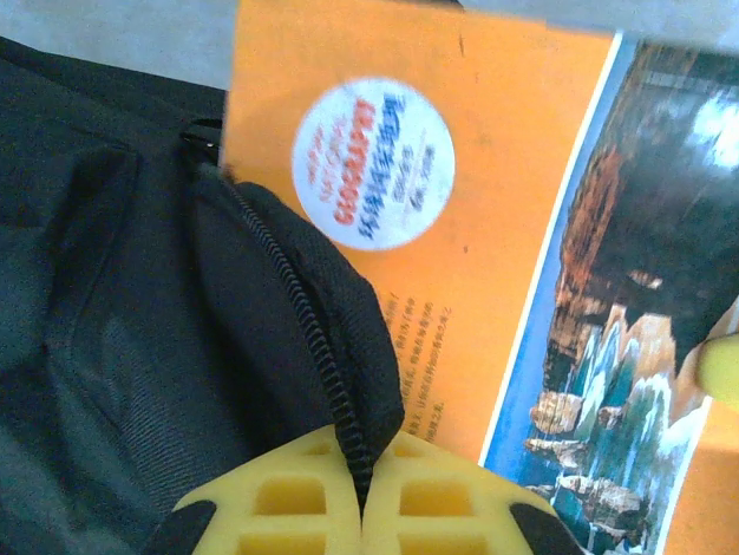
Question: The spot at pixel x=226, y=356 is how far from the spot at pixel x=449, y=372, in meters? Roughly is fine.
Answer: 0.06 meters

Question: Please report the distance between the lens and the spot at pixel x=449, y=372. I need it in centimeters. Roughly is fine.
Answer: 12 centimeters

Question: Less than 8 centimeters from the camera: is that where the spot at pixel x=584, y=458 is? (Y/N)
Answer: N

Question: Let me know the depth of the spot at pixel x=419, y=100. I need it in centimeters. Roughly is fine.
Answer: 11 centimeters

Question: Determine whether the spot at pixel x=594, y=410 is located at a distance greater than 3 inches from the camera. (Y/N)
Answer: Y

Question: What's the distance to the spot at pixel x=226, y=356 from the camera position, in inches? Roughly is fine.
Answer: 5 inches

